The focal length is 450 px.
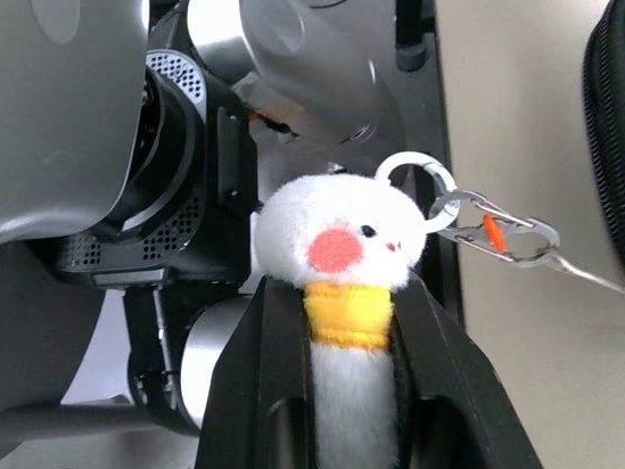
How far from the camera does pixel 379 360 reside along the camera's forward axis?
69 mm

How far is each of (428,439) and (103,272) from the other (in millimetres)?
194

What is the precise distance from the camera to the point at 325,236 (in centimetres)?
7.5

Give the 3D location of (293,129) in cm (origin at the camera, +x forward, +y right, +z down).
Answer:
(38.3, -1.7, -9.0)

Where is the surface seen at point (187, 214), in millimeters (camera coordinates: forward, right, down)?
(215, -61, -10)

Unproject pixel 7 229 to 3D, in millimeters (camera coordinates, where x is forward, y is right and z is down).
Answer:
(104, -75, -1)

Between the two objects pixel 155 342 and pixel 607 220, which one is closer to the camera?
pixel 607 220

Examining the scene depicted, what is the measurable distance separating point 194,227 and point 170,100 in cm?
5.9

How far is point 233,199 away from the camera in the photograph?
0.788 feet

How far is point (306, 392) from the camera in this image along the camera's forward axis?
0.197 feet

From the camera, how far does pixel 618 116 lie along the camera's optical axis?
141mm

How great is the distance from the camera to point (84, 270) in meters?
0.22

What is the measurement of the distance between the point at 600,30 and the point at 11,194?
0.608 feet

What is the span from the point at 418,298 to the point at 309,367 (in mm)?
22

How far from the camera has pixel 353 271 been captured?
0.237 ft

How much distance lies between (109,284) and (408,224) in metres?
0.19

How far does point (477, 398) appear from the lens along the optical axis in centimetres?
6.4

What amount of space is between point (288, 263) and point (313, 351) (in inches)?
0.59

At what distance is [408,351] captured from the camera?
66 mm

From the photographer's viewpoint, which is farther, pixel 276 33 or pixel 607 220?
pixel 276 33

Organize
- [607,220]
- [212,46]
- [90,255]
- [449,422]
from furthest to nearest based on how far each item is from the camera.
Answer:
[212,46], [90,255], [607,220], [449,422]

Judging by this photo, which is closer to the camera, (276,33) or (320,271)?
(320,271)

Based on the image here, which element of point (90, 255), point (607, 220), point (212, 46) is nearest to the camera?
point (607, 220)
